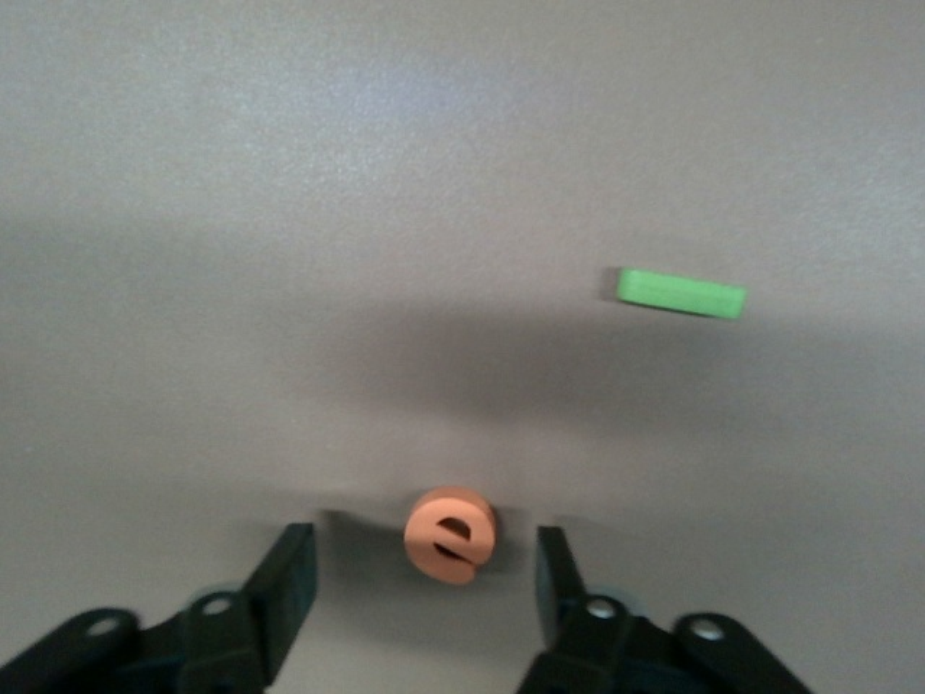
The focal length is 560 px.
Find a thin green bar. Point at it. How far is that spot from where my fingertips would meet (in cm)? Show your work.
Where the fingertips would meet: pixel (429, 553), depth ≈ 16.4 cm
Thin green bar: pixel (643, 288), depth ≈ 14.3 cm
Forward = object depth - fingertip depth = 14.3 - 16.4 = -2.1 cm
Right of the fingertips ≈ 5.6 cm
Down from the fingertips ≈ -7.5 cm
Straight-line distance = √(forward² + right² + down²) = √((-2.1)² + 5.6² + (-7.5)²) = 9.6 cm
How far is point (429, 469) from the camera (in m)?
0.162
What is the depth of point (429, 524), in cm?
15.6
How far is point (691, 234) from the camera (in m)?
0.148
